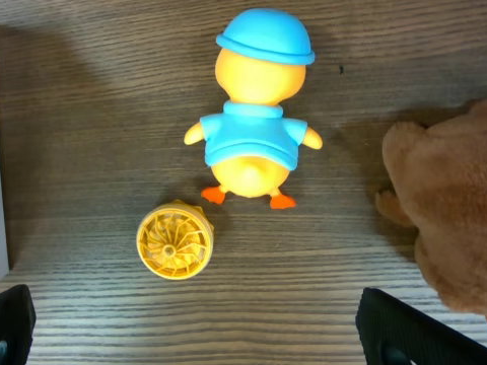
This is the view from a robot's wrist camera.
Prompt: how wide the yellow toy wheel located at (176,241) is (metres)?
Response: About 0.052 metres.

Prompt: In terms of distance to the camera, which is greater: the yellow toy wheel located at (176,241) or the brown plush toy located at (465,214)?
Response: The yellow toy wheel.

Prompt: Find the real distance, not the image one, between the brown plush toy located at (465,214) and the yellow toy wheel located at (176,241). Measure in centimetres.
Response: About 15.5 centimetres.

